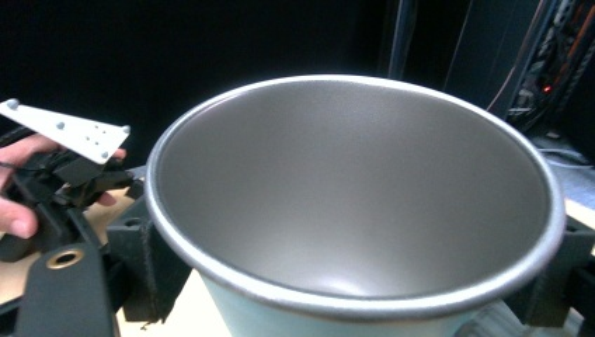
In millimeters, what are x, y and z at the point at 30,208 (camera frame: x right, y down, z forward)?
(-203, 31, 231)

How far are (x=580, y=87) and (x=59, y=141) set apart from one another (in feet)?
7.162

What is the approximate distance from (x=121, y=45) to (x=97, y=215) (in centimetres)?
79.8

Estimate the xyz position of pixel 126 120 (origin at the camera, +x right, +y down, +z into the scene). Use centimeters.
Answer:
(-58.1, -16.4, 103.8)

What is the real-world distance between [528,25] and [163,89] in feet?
4.345

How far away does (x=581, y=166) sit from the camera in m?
1.563

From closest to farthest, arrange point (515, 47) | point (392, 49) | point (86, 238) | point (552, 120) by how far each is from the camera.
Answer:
point (86, 238) → point (515, 47) → point (392, 49) → point (552, 120)

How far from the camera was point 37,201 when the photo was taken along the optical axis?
0.231 m

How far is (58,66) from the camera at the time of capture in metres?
0.869

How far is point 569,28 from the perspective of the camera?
1540 mm

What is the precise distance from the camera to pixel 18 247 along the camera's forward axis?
28.2 centimetres

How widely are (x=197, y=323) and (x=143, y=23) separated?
0.970m

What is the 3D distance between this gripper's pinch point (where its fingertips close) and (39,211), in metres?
0.237

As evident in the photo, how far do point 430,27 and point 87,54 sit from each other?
1.289 metres

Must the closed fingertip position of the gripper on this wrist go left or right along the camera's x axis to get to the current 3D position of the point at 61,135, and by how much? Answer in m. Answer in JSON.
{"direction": "left", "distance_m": 0.187}

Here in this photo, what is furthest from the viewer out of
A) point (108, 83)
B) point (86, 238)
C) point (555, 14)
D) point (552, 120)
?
point (552, 120)

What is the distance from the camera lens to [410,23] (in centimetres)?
134.0

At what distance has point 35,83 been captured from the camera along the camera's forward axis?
86.2 cm

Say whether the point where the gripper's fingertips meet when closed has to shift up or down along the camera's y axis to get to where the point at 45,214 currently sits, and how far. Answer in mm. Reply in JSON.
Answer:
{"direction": "down", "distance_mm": 28}

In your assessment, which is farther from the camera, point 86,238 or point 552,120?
point 552,120

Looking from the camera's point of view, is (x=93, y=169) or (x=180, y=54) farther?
(x=180, y=54)

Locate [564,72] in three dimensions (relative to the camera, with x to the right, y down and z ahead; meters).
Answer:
(1.411, -0.505, 1.597)

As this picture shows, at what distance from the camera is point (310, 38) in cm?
125.3

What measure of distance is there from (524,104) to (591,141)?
1.165 feet

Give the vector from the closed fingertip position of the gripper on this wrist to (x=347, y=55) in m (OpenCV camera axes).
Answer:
(0.221, -0.521, 1.279)

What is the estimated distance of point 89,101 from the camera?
3.120 ft
